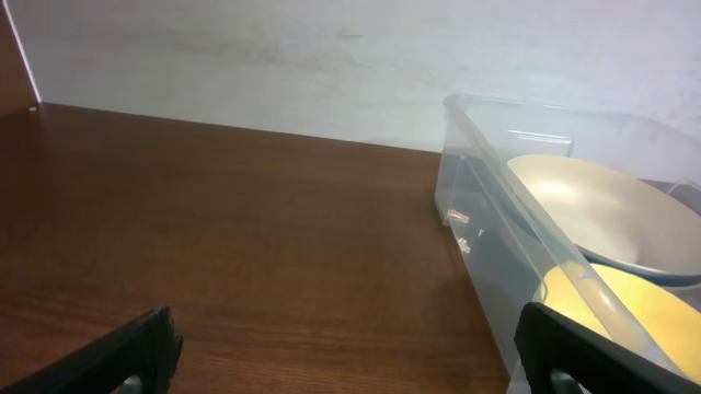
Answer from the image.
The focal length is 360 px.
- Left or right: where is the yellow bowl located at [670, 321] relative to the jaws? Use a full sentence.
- Aligning the TCP with the yellow bowl requires a shift to the right.
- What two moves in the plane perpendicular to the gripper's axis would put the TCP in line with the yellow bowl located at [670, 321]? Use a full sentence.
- To line the gripper up with the yellow bowl located at [670, 321] in its own frame, it should move 8.9 inches to the right and 4.5 inches down.
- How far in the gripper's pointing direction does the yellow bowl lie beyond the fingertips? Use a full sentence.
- The remaining forward travel before the fingers are even with the yellow bowl is 4.5 inches.
